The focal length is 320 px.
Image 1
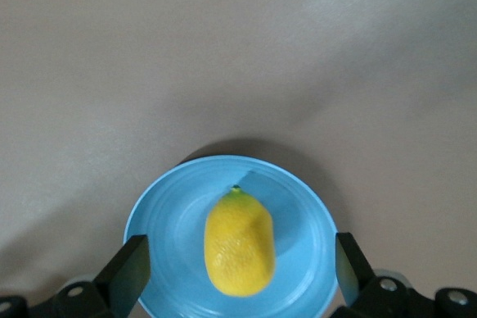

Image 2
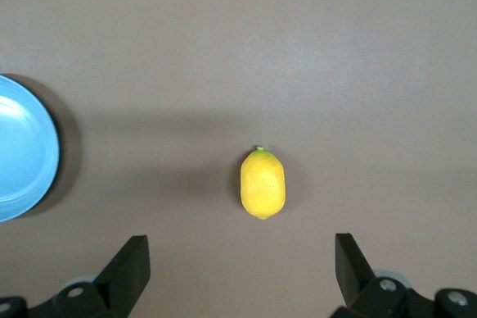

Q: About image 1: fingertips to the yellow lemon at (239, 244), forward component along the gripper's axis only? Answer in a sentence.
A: The yellow lemon at (239, 244) is 7 cm ahead.
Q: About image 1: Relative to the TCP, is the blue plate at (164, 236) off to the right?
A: no
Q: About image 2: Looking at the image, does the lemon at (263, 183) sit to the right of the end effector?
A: yes
